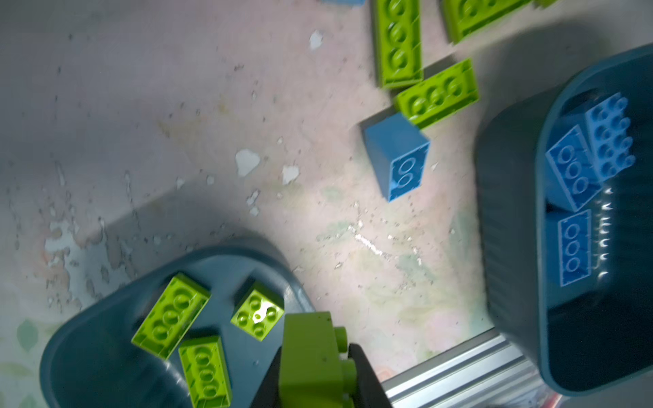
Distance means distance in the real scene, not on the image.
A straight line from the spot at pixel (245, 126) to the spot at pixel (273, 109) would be 1.0 in long.
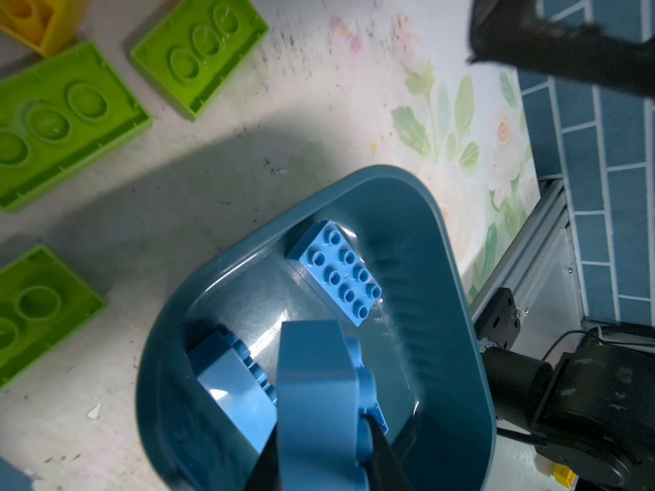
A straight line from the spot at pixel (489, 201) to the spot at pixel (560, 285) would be 10.3 in long.
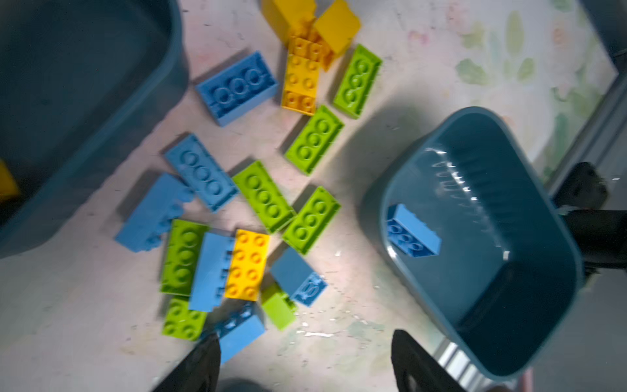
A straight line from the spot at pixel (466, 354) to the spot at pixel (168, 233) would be 11.7 in long.
